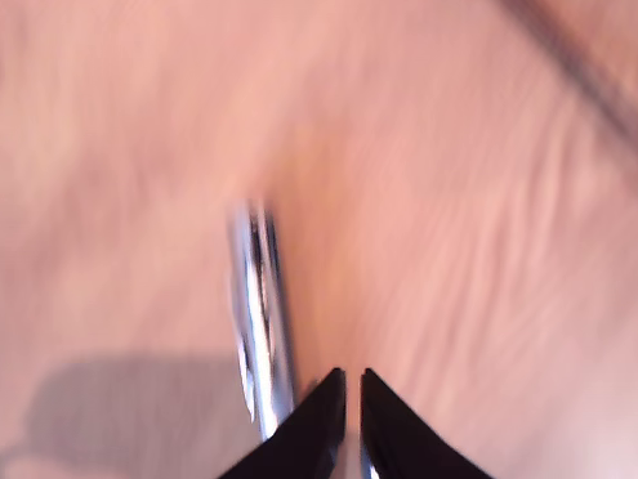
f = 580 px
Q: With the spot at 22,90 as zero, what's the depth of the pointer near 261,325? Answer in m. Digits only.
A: 0.028
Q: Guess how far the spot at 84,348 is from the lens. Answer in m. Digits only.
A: 0.194
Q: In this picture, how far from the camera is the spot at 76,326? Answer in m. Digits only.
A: 0.192
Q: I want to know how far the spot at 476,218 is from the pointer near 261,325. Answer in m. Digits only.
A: 0.091
